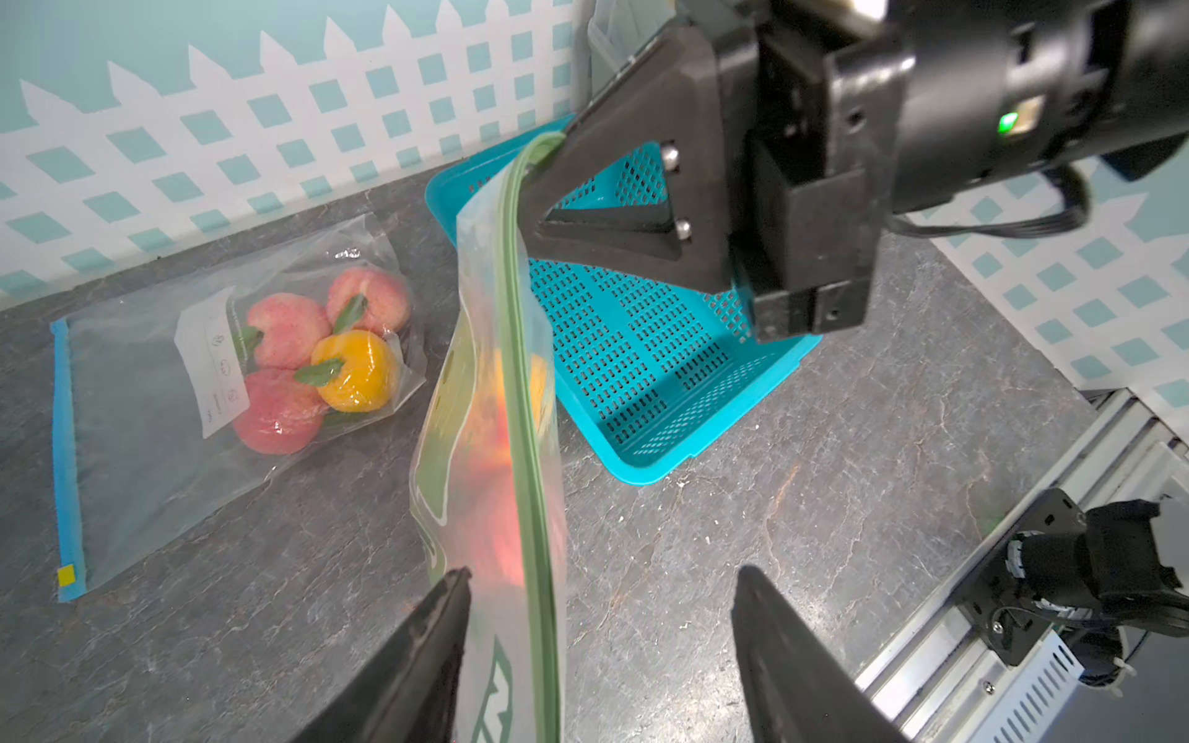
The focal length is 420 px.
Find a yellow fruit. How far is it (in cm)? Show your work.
Pixel: (365, 382)
Edge pixels: (346, 332), (367, 411)
Size in pixels = √((367 - 346)² + (411 - 332)²) = 82 px
Real size ≈ 7.1 cm
Distance from the camera = focal length × real size / size in pixels = 420 × 7.1 / 82 = 36.4 cm
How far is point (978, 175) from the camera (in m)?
0.11
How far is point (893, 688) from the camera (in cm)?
38.2
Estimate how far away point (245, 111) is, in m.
0.44
